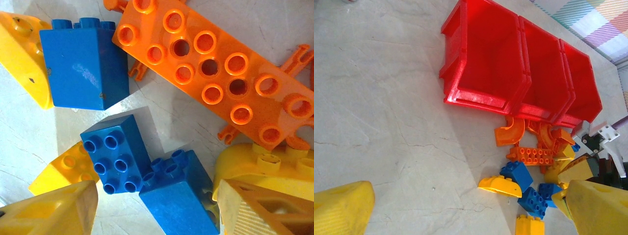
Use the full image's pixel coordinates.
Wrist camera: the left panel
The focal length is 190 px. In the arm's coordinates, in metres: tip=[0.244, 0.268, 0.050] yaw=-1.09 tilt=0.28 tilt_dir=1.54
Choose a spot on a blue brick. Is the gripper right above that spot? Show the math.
Blue brick: at (176, 202)
Spot straight below the gripper: (164, 172)
Gap right in the picture ≈ 0.008 m
Gap up in the picture ≈ -0.013 m
Picture right, in the arm's axes = (cos(yaw), sin(yaw)) = (cos(-1.09), sin(-1.09)) = (0.462, -0.887)
Picture up, in the arm's axes = (-sin(yaw), cos(yaw)) = (0.887, 0.462)
Move = gap right × picture right + gap up × picture up = 0.008 × (0.462, -0.887) + (-0.013) × (0.887, 0.462) = (-0.008, -0.013) m
New position = tip + move = (0.244, 0.268) + (-0.008, -0.013) = (0.236, 0.255) m
Length of the move = √((-0.008)² + (-0.013)²) = 0.015 m
Lined up (within 0.02 m)? 0.015 < 0.02, so yes
